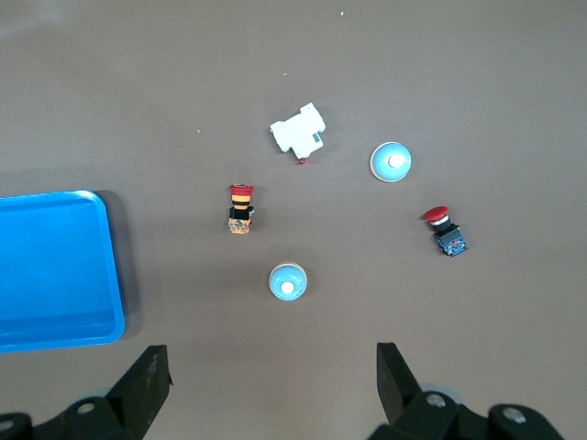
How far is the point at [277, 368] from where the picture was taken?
Roughly 62.9 centimeters.
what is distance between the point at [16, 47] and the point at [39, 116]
Roughly 11.2 centimeters.
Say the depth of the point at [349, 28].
Roughly 55.3 centimeters.
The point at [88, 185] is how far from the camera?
Roughly 59.3 centimeters.
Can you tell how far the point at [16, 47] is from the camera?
Roughly 56.8 centimeters.
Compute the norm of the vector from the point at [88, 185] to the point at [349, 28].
Roughly 49.8 centimeters.
